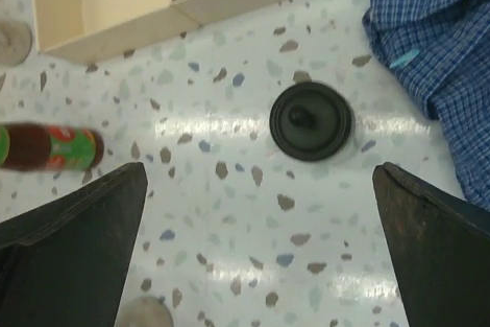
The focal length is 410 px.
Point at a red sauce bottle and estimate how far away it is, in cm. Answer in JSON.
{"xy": [16, 146], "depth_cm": 38.2}
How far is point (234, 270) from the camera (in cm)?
42.8
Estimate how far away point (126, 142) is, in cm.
48.6
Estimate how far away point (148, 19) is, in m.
0.42
